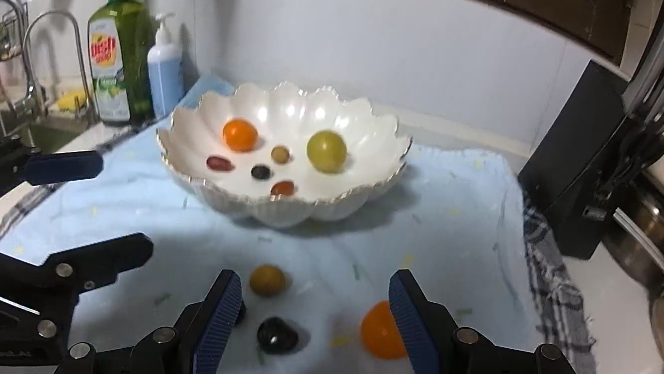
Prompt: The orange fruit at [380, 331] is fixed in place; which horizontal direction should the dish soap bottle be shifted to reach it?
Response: right

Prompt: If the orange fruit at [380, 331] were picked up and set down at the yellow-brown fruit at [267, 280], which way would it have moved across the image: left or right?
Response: left

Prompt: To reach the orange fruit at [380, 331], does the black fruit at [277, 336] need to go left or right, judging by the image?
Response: right

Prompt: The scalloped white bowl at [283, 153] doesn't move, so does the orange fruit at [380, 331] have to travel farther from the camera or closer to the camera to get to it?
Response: farther

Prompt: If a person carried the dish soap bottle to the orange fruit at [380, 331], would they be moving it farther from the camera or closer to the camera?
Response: closer

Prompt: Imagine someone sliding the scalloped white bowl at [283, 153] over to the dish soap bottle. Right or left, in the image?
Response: left

